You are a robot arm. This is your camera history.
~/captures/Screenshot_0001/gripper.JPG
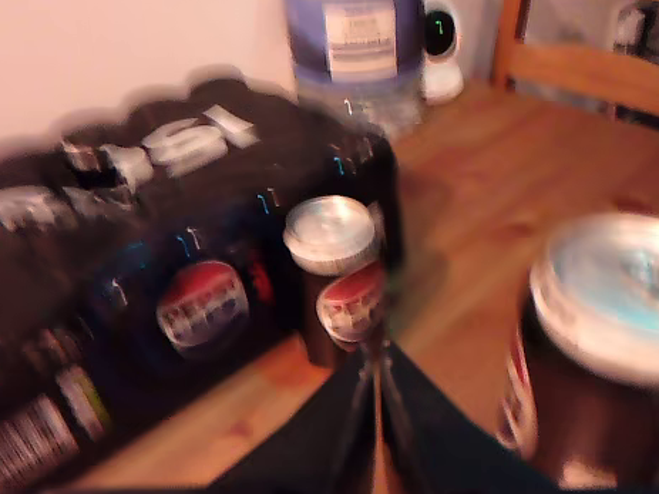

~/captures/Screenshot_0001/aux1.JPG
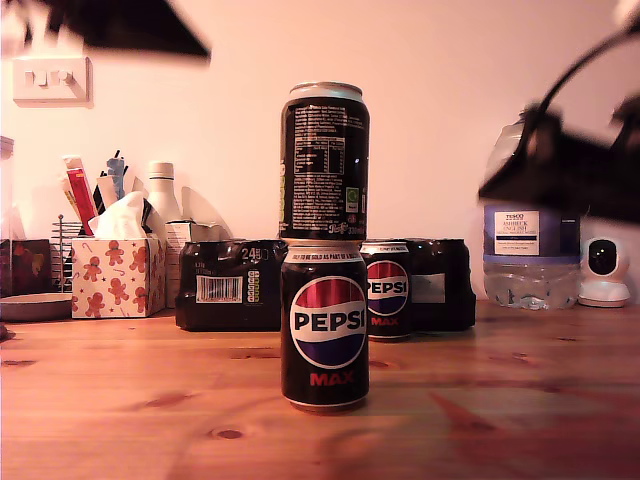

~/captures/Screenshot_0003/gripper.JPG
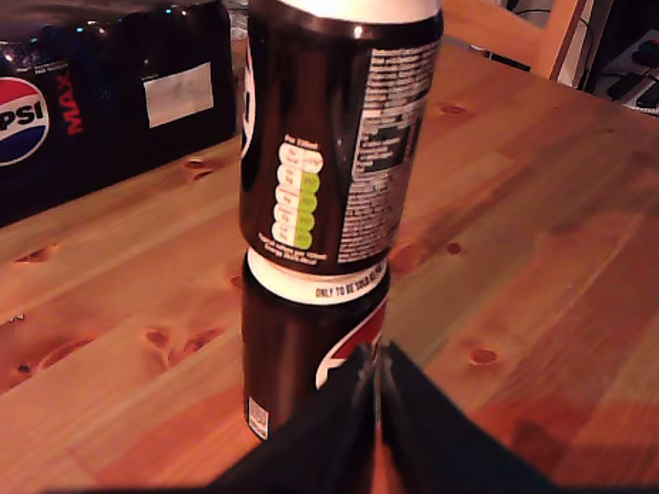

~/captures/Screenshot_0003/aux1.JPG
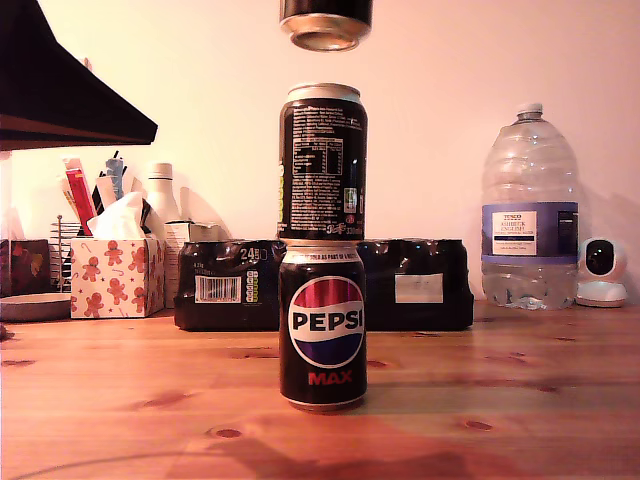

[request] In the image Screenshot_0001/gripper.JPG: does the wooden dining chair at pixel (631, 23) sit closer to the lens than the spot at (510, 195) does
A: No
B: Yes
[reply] A
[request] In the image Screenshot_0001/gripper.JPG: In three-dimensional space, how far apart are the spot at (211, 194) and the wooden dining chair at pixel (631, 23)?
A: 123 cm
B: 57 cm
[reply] A
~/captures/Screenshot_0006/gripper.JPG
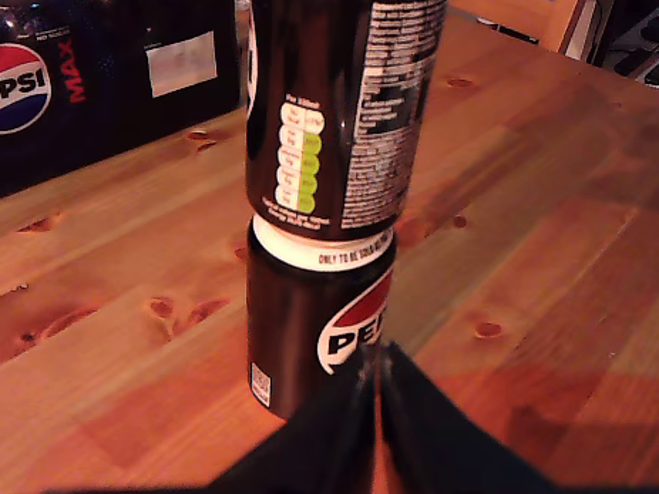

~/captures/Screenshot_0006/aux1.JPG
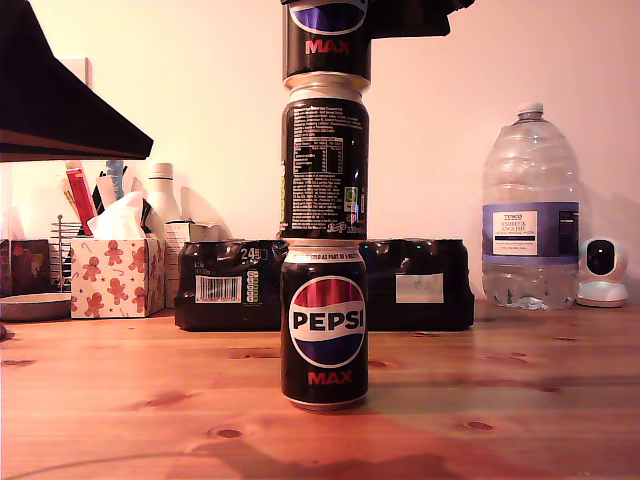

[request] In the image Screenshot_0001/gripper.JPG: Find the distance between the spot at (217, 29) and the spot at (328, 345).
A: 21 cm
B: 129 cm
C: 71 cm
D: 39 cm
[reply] D
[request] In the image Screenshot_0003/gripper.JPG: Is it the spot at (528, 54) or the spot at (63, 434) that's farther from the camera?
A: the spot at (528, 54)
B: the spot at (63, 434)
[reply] A
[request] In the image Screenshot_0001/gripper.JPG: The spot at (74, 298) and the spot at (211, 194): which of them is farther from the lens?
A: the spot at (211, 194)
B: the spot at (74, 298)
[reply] A
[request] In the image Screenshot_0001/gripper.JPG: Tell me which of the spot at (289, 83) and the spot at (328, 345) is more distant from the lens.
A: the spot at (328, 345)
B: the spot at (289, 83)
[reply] B
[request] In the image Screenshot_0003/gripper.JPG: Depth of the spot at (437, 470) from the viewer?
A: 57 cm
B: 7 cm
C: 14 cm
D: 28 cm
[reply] B
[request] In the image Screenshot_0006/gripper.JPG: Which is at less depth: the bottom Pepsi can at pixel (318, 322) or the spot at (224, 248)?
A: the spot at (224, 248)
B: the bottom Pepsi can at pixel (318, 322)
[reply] B
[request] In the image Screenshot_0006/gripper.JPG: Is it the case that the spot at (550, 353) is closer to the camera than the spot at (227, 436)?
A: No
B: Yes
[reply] A
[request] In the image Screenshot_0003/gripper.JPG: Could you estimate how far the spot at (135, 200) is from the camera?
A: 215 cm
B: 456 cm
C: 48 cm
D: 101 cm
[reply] C
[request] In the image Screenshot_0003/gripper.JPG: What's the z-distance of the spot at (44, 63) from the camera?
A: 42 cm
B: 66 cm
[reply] A
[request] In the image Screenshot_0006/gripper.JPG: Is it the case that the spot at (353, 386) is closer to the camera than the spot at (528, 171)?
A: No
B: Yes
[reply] B
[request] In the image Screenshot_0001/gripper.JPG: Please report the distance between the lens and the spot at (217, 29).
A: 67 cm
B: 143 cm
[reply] A
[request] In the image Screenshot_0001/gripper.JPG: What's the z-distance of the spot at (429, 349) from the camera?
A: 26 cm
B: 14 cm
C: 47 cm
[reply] C
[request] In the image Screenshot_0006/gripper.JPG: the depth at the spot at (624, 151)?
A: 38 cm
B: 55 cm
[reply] B
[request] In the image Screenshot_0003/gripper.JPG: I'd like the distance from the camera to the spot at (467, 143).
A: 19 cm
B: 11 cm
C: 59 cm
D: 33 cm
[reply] C
